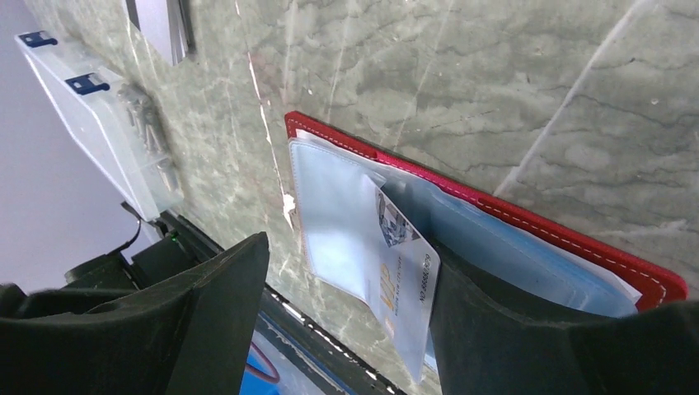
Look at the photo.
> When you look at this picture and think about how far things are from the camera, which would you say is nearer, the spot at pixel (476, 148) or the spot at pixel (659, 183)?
spot at pixel (659, 183)
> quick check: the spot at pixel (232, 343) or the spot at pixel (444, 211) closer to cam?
spot at pixel (232, 343)
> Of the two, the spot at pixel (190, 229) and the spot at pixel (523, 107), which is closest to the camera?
spot at pixel (523, 107)
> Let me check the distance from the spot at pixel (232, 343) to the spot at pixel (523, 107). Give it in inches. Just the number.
4.3
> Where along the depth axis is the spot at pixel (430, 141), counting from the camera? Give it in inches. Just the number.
5.0
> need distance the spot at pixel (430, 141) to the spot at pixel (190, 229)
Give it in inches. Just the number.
15.6
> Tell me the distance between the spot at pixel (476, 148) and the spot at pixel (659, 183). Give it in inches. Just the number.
1.9
